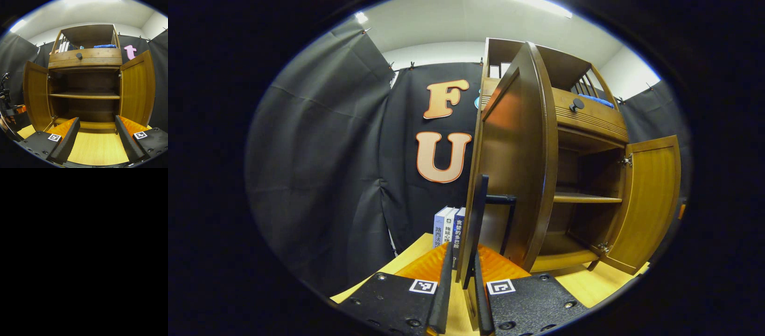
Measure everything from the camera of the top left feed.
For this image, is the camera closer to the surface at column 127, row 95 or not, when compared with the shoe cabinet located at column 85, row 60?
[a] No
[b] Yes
b

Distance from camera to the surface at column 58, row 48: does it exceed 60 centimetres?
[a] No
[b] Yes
a

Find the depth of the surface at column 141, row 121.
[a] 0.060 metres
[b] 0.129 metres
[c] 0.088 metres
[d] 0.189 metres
a

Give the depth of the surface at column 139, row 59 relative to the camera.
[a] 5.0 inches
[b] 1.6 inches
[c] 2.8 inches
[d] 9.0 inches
c

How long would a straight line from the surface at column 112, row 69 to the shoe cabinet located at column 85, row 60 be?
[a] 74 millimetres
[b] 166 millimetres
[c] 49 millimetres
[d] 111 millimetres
a

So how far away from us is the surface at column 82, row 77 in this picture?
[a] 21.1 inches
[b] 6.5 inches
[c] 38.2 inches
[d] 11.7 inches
d

